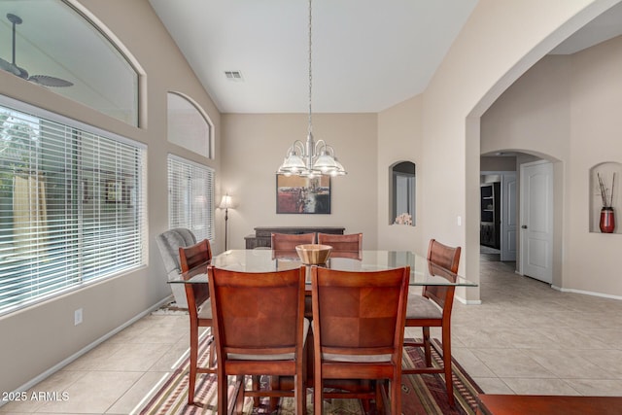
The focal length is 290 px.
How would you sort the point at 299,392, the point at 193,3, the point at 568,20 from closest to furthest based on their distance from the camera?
1. the point at 299,392
2. the point at 568,20
3. the point at 193,3

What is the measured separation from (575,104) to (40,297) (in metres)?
6.66

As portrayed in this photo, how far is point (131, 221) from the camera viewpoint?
323cm

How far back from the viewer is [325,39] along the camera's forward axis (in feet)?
12.7

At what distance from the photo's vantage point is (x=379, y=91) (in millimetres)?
5262

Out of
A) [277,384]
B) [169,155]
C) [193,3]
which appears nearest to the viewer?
[277,384]

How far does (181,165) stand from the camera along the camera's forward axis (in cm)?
440

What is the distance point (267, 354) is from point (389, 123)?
540 centimetres

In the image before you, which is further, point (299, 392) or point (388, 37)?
point (388, 37)

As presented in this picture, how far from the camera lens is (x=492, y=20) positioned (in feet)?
10.6

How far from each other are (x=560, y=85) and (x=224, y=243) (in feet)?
20.9

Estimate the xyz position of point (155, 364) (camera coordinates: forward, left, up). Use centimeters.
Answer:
(235, 125, -127)

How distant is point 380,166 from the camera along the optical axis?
605cm

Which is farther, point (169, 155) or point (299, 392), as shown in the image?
point (169, 155)

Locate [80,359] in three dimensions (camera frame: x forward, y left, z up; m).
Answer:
(2.42, 1.91, -1.26)

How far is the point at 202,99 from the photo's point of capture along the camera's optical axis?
201 inches

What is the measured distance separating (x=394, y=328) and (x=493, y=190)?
8956mm

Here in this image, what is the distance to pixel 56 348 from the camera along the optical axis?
88.3 inches

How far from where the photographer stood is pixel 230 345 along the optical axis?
4.74 ft

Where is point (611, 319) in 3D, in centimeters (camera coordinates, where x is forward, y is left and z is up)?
(333, -343, -127)

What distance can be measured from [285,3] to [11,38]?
2452mm

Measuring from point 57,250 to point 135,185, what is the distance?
1.15 m

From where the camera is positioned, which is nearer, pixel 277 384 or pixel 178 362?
pixel 277 384
